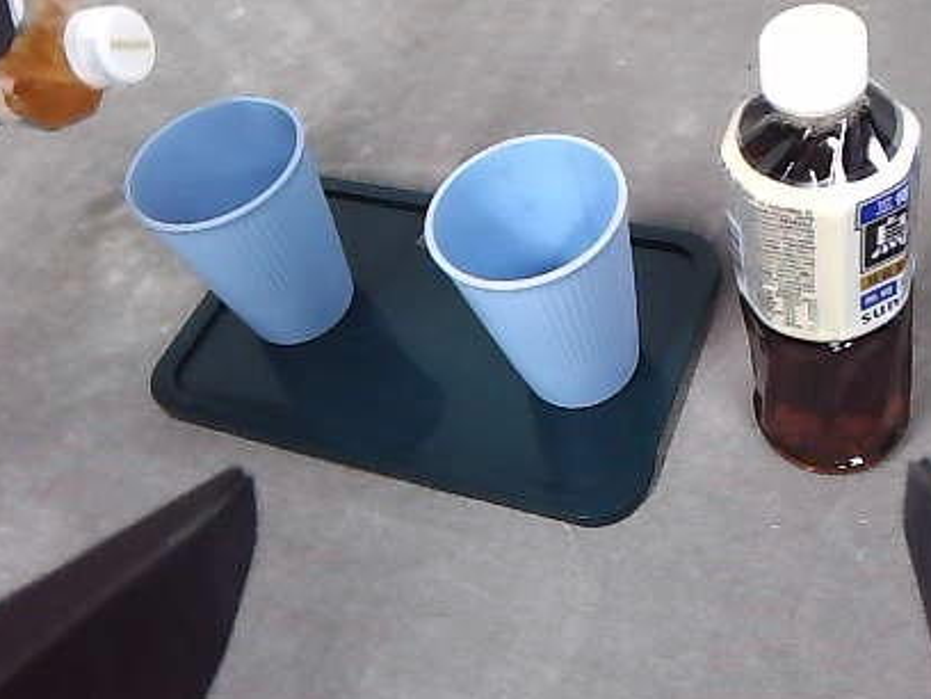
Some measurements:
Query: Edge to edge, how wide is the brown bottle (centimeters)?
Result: 5.8 centimeters wide.
